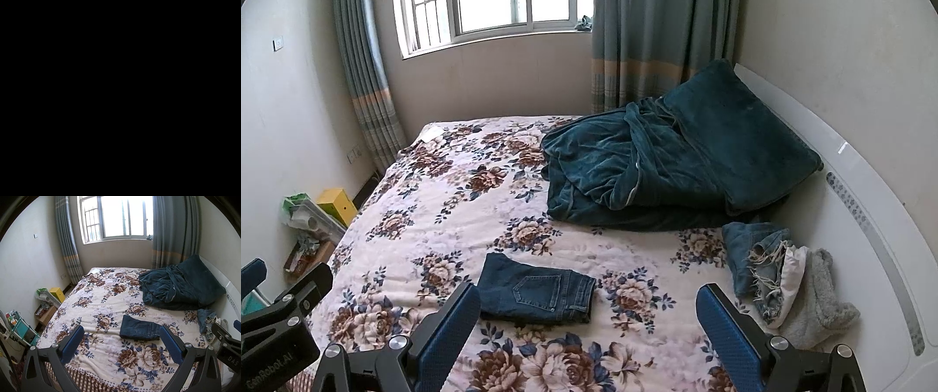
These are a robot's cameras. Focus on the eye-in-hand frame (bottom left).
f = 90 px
Checking: how far is the flowery cream blanket @ (98, 304) from my camera right now?
A. 144.1 centimeters
B. 93.4 centimeters
C. 60.6 centimeters
B
Please tell me whether pixel (122, 341) or pixel (45, 286) is farther from the camera.
A. pixel (122, 341)
B. pixel (45, 286)
B
what is distance of the dark blue denim pants @ (139, 329) to the camera
A. 67.2 centimeters
B. 104.3 centimeters
A
Pixel (60, 330) or pixel (162, 253): which one is nearer the camera?
A. pixel (162, 253)
B. pixel (60, 330)
B
What is the depth value of pixel (186, 284)?
A. 137.1 centimeters
B. 83.9 centimeters
B
The flowery cream blanket @ (98, 304) from the dark blue denim pants @ (139, 329), distance?
A. 11.9 centimeters
B. 24.2 centimeters
C. 5.8 centimeters
D. 49.1 centimeters
D
Which is farther out, pixel (103, 228) or pixel (73, 303)?
A. pixel (103, 228)
B. pixel (73, 303)
A
